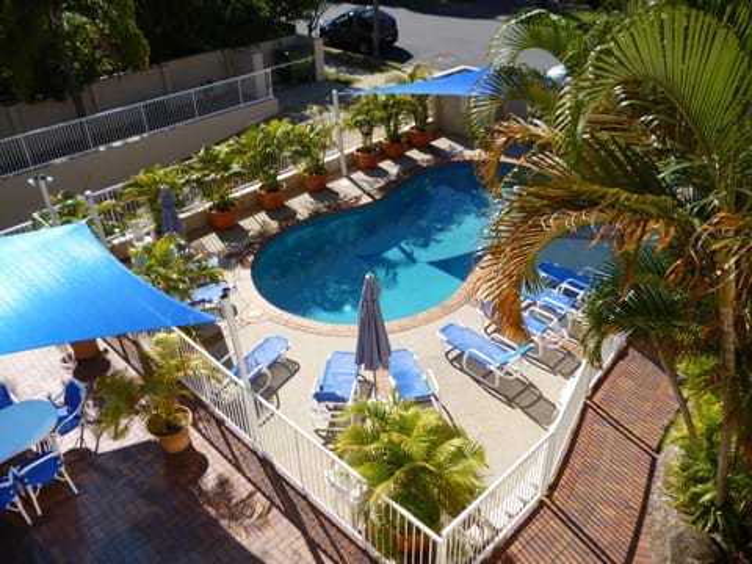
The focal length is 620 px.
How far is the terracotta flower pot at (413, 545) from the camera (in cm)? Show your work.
Edge pixels: (397, 543), (430, 545)
Real size: about 36.1 cm
Size in pixels = sqrt((430 - 397)^2 + (545 - 543)^2) = 33 px
Distance = focal length * real size / size in pixels = 620 * 36.1 / 33 = 678.2 cm
